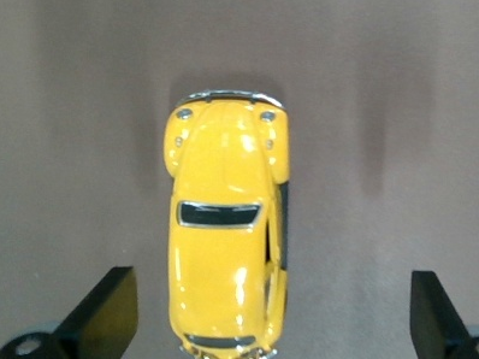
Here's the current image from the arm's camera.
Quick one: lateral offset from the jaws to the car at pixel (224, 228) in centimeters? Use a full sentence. Centering the tool tip on the car at pixel (224, 228) calls for a sideways translation of 1.7 centimeters left.
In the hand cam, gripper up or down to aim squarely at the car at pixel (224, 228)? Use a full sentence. In the wrist camera image, pointing straight at the car at pixel (224, 228) requires the gripper to move up.
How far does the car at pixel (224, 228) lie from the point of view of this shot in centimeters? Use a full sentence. Seen from the camera, the car at pixel (224, 228) lies at a depth of 15.4 centimeters.
